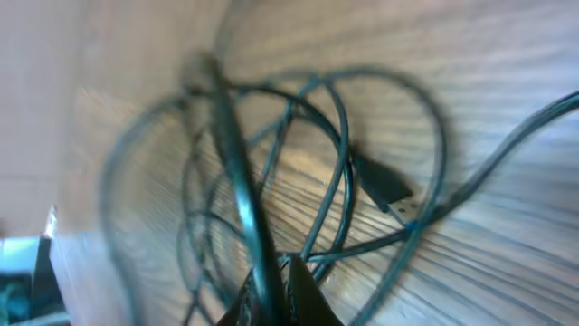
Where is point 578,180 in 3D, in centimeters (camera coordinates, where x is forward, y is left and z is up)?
(10.7, -10.7, -0.7)

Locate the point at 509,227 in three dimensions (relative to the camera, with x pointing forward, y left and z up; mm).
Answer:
(119, -91, -27)

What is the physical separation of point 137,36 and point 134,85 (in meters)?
0.076

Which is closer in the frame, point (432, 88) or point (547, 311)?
point (547, 311)

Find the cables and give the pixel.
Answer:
(240,195)

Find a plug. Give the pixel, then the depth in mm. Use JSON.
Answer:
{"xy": [384, 186], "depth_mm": 151}

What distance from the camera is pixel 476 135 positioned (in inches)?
5.13

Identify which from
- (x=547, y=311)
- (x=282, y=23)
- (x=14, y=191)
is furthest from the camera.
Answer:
(x=14, y=191)

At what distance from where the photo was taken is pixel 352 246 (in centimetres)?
16.6

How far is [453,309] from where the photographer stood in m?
0.130

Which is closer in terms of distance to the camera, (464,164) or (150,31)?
(464,164)

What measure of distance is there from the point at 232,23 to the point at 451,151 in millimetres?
220

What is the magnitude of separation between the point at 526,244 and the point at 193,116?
27.8 centimetres

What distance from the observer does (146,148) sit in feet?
1.229

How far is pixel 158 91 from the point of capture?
364 millimetres

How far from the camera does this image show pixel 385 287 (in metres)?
0.152

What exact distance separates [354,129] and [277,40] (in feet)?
0.335

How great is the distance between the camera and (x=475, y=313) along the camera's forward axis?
0.124 m

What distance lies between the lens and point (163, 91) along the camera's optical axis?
0.355 m
